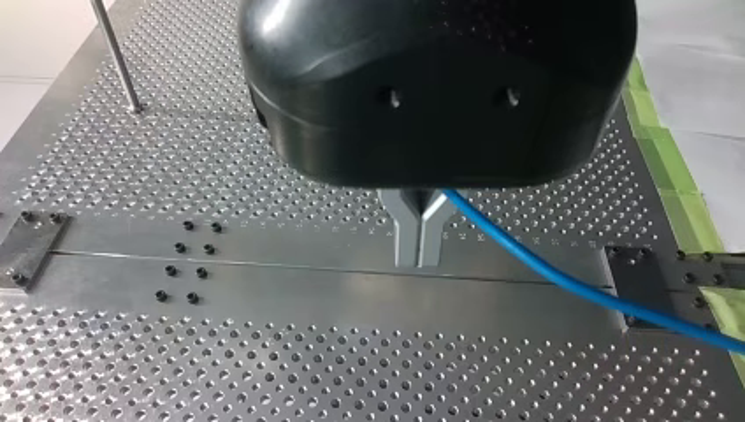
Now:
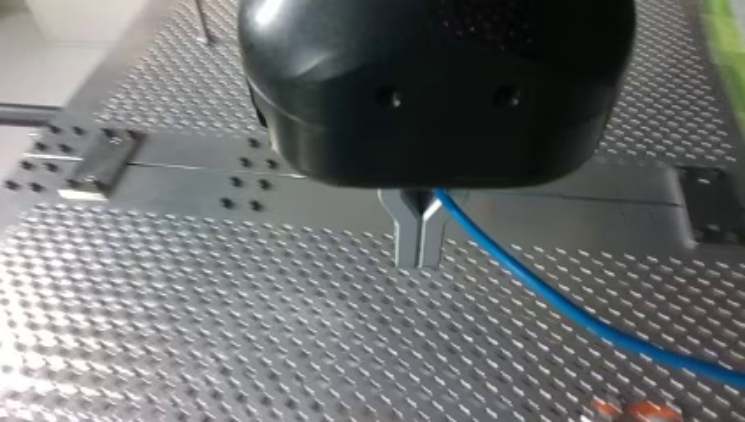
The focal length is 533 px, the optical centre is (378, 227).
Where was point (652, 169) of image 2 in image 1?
[584, 250]
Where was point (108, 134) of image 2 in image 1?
[29, 218]
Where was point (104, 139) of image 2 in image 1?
[25, 224]
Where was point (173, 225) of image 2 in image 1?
[102, 324]
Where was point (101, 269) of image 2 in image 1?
[23, 380]
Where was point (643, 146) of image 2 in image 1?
[575, 225]
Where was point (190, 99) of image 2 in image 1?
[119, 175]
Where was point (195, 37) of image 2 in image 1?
[123, 105]
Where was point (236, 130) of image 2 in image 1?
[170, 212]
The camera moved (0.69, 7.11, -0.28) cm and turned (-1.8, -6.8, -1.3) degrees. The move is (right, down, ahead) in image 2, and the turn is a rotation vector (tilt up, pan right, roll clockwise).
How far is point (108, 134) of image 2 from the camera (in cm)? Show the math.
Same point in image 1: (29, 218)
Lens distortion: small
With the camera's turn undone = (29, 218) rotated by (1.8, 6.8, 1.3) degrees = (113, 196)
Disparity in y = 196 - 134 = 62 px
Pixels from centre = 196 - 227 = -31 px
Depth = (focal length * move down - pixels from centre * move ahead) / disparity = (533 * 7.11 - (-31) * (-0.28)) / 62 = (3789.63 - 8.68) / 62 = 3780.95 / 62 = 61.0 cm
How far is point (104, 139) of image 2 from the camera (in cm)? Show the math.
Same point in image 1: (25, 224)
Lens distortion: small
With the camera's turn undone = (25, 224) rotated by (1.8, 6.8, 1.3) degrees = (110, 201)
Disparity in y = 201 - 139 = 62 px
Pixels from centre = 201 - 227 = -26 px
Depth = (focal length * move down - pixels from centre * move ahead) / disparity = (533 * 7.11 - (-26) * (-0.28)) / 62 = (3789.63 - 7.28) / 62 = 3782.35 / 62 = 61.0 cm
